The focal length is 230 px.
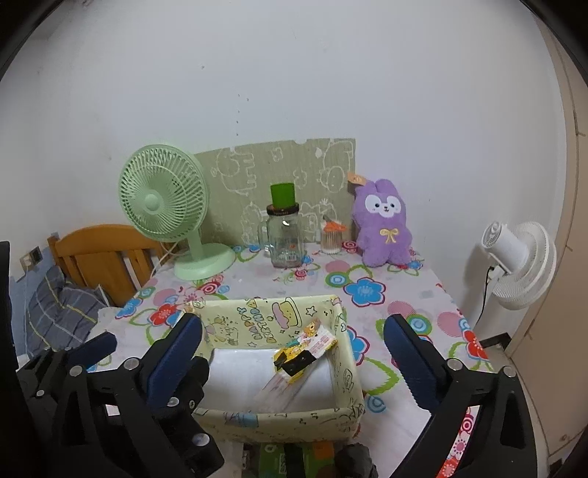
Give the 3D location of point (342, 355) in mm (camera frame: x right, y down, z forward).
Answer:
(47, 96, 193)

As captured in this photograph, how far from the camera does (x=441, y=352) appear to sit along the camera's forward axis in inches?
10.06

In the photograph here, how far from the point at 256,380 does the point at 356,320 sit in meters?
0.184

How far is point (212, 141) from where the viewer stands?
0.528m

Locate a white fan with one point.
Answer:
(514,256)

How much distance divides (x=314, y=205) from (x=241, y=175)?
0.210 meters

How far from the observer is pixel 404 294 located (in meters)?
0.388

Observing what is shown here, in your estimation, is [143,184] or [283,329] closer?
[283,329]

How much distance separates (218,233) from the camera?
2.123 ft

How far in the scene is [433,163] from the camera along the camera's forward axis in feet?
1.656

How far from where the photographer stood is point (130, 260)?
26.93 inches

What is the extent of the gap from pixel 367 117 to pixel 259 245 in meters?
0.459

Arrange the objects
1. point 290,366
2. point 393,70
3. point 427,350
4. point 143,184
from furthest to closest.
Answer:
point 393,70 → point 143,184 → point 290,366 → point 427,350

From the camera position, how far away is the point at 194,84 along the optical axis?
44.7 centimetres

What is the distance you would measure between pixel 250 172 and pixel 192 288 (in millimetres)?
326

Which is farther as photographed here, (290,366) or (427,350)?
(290,366)

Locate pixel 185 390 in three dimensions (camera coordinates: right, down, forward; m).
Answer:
(-0.052, 0.067, 0.086)

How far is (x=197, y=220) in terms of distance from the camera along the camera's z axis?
43.2 cm
